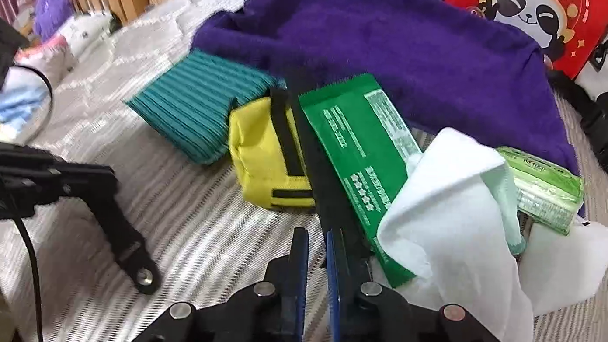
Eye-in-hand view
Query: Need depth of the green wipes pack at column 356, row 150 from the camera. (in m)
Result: I'd say 0.156 meters.
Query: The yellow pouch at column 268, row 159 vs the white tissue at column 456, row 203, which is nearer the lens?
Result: The white tissue, by the look of it.
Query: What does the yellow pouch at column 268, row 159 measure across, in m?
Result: 0.041 meters
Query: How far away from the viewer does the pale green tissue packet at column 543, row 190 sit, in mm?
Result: I'd estimate 108 millimeters.
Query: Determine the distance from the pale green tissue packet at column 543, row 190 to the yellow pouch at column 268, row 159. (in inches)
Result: 6.1 inches
